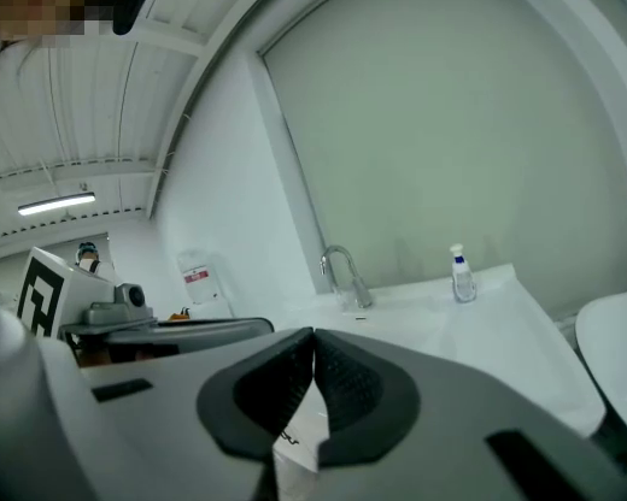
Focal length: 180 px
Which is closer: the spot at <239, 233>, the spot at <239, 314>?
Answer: the spot at <239, 233>
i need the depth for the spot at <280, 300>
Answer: approximately 1.012 m
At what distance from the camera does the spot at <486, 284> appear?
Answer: approximately 0.401 m
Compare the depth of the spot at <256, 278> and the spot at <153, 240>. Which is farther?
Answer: the spot at <153, 240>
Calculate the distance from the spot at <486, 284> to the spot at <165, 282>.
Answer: approximately 4.293 m
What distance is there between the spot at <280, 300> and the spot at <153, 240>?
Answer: approximately 3.572 m
